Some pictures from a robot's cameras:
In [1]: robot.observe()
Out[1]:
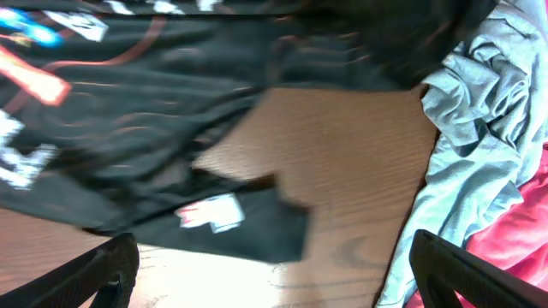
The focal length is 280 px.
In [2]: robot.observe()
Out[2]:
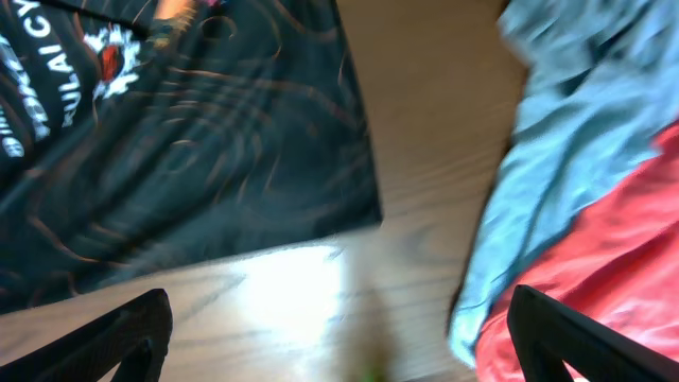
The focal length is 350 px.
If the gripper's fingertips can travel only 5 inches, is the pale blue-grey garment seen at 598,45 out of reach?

Yes

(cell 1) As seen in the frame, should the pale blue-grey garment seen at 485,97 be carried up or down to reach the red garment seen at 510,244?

Down

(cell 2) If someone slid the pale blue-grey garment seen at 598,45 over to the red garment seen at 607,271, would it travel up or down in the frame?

Down

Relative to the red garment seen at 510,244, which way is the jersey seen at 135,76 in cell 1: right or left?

Left

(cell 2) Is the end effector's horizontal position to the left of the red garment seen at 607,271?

Yes

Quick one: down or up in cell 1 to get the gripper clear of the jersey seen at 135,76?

Down

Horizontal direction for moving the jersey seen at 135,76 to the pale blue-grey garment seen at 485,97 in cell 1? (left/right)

Right

